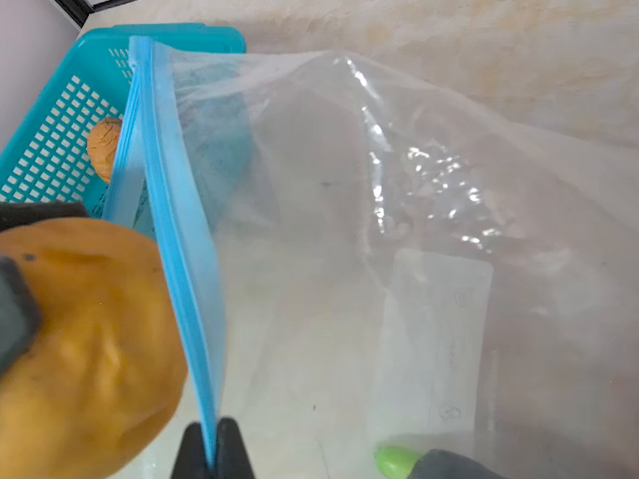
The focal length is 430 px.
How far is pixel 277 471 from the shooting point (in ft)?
0.973

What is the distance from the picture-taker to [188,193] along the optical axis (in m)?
0.098

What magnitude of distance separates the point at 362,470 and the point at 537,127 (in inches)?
9.23

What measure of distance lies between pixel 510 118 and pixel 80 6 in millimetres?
737

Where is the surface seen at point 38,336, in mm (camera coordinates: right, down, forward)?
(-56, 19, 78)

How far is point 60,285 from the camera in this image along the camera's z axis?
0.085 meters

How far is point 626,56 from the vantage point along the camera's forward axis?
12.87 inches

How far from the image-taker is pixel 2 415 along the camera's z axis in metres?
0.074

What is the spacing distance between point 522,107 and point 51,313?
33.4 centimetres

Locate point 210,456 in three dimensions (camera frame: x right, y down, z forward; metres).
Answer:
(-0.021, 0.037, 0.081)

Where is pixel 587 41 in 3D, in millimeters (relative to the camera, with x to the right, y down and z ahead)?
(175, -128, 339)

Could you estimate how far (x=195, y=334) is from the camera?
84 millimetres

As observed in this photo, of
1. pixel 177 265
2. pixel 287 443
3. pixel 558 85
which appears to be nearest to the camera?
pixel 177 265

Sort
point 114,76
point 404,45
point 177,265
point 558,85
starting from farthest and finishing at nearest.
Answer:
point 114,76 → point 404,45 → point 558,85 → point 177,265

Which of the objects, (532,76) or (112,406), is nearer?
(112,406)

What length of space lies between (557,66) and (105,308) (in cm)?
34.7

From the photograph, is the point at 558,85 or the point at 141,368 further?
the point at 558,85

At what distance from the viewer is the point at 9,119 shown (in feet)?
2.044

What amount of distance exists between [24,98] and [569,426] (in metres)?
0.798

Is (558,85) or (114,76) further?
(114,76)

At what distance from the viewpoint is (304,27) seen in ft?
1.468

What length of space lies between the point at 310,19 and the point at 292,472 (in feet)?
1.269

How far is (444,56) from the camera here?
0.374 metres
